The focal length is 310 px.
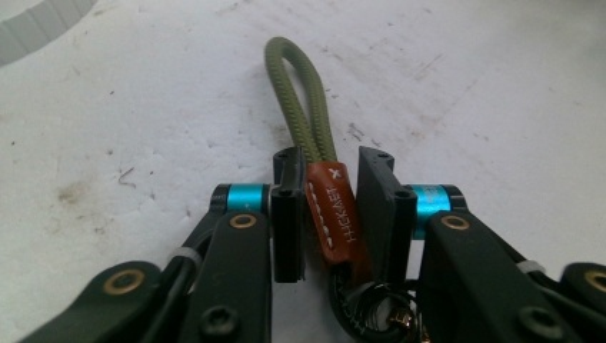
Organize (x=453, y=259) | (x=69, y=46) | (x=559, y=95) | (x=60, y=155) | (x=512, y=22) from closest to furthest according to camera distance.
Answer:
(x=453, y=259) → (x=60, y=155) → (x=69, y=46) → (x=559, y=95) → (x=512, y=22)

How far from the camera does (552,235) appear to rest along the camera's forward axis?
11.9 cm

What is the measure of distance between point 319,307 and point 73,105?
0.121 m

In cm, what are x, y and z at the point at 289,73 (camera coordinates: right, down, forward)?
(-0.6, -4.5, 14.2)

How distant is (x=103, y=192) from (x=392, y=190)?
0.095 metres

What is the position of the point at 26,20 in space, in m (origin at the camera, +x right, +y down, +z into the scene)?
(-0.115, -0.063, 0.128)

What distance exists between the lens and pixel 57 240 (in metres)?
0.096

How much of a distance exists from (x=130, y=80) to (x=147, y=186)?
0.053 metres

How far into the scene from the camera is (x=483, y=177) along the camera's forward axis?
12.9 centimetres

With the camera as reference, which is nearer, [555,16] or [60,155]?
[60,155]

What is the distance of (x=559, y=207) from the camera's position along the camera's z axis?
126 millimetres

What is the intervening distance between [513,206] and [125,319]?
13.6cm

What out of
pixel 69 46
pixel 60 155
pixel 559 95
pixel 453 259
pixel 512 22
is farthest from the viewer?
pixel 512 22

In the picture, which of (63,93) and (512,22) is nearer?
(63,93)

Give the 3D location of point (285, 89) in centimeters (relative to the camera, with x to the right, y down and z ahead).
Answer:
(-0.7, -3.0, 11.4)

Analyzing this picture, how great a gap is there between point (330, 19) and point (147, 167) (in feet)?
0.405

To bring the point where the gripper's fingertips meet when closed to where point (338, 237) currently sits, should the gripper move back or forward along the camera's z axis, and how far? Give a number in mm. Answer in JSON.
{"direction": "back", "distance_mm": 28}

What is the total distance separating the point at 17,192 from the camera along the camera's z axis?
0.336 feet

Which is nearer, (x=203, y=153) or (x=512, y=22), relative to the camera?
(x=203, y=153)

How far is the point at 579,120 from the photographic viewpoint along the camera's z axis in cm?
15.4

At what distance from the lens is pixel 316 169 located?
93 millimetres

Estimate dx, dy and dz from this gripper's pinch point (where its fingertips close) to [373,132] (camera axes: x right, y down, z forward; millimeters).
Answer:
(21, -24, 20)

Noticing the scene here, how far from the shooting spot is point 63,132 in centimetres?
11.5

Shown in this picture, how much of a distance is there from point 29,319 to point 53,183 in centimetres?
4.3

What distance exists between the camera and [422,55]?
0.164 m

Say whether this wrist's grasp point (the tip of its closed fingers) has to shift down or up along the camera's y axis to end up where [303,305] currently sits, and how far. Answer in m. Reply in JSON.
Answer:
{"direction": "down", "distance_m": 0.034}

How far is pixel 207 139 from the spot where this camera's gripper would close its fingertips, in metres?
0.052
